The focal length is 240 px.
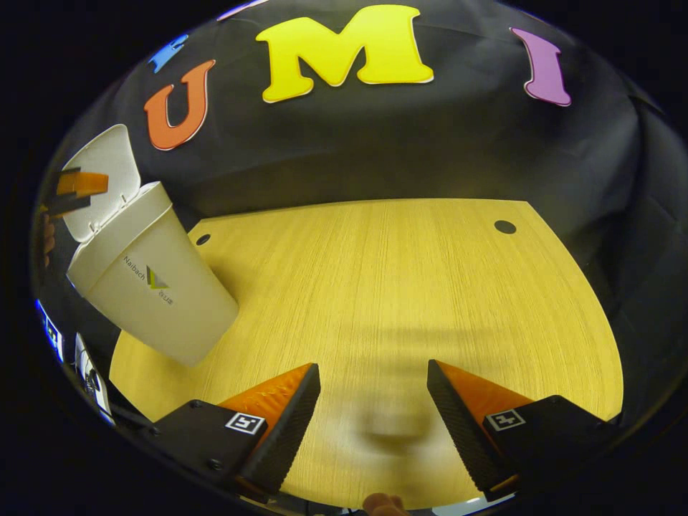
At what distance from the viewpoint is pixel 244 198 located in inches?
24.74

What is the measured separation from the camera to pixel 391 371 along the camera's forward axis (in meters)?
0.279

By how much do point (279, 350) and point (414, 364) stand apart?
21.0 centimetres

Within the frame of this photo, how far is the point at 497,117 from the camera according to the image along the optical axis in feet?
1.084

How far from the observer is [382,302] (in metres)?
0.375

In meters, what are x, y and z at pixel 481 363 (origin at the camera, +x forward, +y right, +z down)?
(0.254, 0.193, 0.174)

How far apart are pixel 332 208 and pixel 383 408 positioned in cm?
54.4

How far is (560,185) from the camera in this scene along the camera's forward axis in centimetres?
40.0

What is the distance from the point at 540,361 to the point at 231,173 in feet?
2.692

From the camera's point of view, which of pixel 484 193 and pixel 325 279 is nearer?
pixel 325 279

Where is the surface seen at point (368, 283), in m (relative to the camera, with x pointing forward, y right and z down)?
(0.411, 0.044, 0.052)

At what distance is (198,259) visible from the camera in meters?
0.303

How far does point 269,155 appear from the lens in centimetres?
50.2

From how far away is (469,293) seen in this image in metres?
0.350

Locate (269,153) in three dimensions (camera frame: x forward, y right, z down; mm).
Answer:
(499, -192, -291)

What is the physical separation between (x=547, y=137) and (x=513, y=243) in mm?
336

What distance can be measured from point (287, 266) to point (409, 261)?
0.834ft

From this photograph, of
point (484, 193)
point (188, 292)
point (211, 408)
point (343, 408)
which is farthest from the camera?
point (484, 193)

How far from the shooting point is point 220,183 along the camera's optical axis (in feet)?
1.888

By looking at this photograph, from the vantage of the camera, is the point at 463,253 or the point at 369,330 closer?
the point at 369,330

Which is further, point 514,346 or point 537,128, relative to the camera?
point 537,128

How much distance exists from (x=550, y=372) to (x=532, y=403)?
0.292 metres

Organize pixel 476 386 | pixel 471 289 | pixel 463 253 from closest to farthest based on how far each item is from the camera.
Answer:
pixel 476 386, pixel 471 289, pixel 463 253
